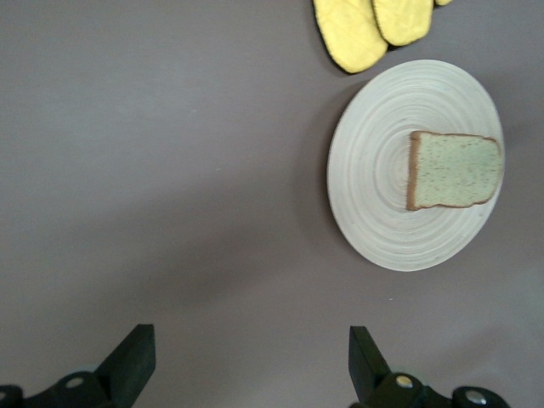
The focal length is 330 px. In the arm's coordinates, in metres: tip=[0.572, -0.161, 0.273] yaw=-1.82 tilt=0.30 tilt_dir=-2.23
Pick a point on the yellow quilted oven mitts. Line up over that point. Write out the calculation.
Yellow quilted oven mitts: pixel (375, 25)
Spot straight below the gripper: (207, 215)
Error right in the picture: about 0.229 m
Error up in the picture: about 0.237 m
Picture right, in the arm's axes = (cos(yaw), sin(yaw)) = (cos(-1.82), sin(-1.82)) = (-0.247, -0.969)
Picture up, in the arm's axes = (-sin(yaw), cos(yaw)) = (0.969, -0.247)
Move = error right * picture right + error up * picture up = 0.229 * (-0.247, -0.969) + 0.237 * (0.969, -0.247) = (0.173, -0.280) m
New position = tip + move = (0.572, -0.161) + (0.173, -0.280) = (0.745, -0.441) m
Distance to move = sqrt(0.173^2 + (-0.280)^2) = 0.329 m
Lined up already (within 0.02 m)? 0.329 >= 0.02, so no
